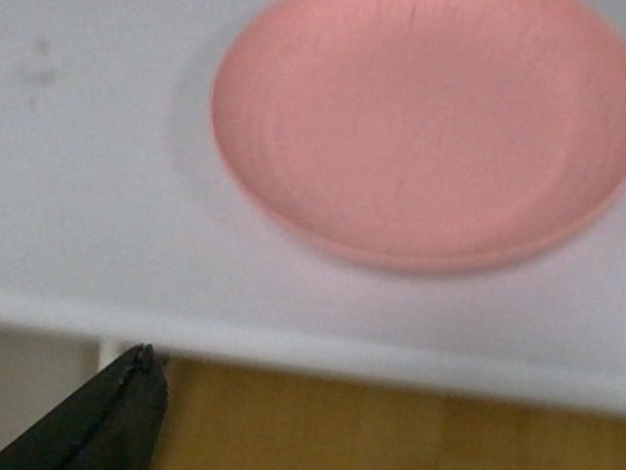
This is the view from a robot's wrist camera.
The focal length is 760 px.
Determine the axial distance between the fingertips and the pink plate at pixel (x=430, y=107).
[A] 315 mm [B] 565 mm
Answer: [A]
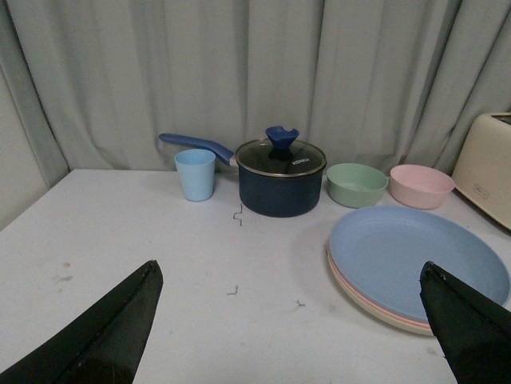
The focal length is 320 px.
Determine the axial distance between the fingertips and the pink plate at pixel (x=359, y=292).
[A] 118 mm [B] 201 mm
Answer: [B]
